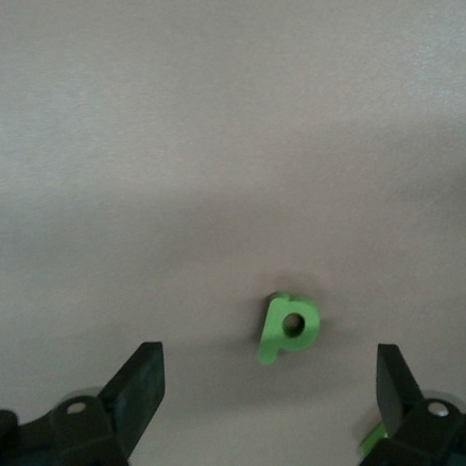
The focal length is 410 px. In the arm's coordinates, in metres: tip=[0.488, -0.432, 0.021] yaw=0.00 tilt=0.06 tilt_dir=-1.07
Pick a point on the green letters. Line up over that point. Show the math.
Green letters: pixel (289, 326)
Where the gripper would land: (271, 346)
Gap right in the picture ~ 0.009 m
Gap up in the picture ~ 0.007 m
Picture right, in the arm's axes = (cos(yaw), sin(yaw)) = (cos(0.00), sin(0.00)) = (1.000, 0.000)
Picture up, in the arm's axes = (-sin(yaw), cos(yaw)) = (0.000, 1.000)
Move = gap right * picture right + gap up * picture up = 0.009 * (1.000, 0.000) + 0.007 * (0.000, 1.000) = (0.009, 0.007) m
New position = tip + move = (0.488, -0.432) + (0.009, 0.007) = (0.497, -0.425) m
Length of the move = sqrt(0.009**2 + 0.007**2) = 0.011 m
Lined up already (within 0.02 m)? 0.011 < 0.02, so yes
